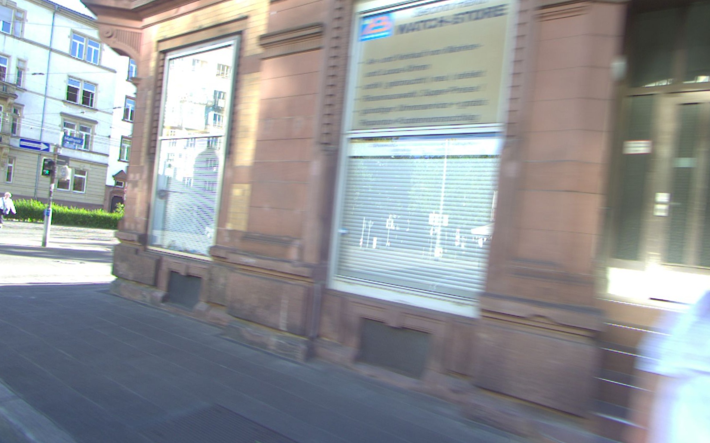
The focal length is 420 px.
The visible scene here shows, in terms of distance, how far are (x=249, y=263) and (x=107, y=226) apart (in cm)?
3046

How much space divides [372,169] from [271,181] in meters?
1.22

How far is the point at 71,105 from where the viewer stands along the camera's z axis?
1573 inches

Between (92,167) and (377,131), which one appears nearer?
(377,131)

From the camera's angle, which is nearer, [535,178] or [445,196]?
[535,178]

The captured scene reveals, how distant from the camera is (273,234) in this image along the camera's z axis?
4.91 m

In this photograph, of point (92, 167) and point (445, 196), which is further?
point (92, 167)

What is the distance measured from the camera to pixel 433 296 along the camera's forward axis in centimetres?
398

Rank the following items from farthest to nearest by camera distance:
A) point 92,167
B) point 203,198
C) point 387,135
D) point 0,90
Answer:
point 92,167 → point 0,90 → point 203,198 → point 387,135

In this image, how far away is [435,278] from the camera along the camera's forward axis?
160 inches

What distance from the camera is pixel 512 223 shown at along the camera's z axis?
3412mm

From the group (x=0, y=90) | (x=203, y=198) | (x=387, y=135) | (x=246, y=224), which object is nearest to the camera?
(x=387, y=135)

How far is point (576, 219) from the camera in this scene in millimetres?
3194

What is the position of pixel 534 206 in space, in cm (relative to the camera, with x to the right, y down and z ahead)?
(144, -11, 336)

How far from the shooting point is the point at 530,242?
335cm

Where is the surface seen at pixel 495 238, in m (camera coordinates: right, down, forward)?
(1.16, 0.14, 3.47)

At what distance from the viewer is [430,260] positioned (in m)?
4.13

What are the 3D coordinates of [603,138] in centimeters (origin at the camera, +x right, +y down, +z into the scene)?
(189, -61, 320)

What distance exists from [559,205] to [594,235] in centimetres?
34

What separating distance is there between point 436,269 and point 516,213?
38.7 inches

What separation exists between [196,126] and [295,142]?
2.51 metres

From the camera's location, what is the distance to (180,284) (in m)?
6.42

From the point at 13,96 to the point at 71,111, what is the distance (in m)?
4.48
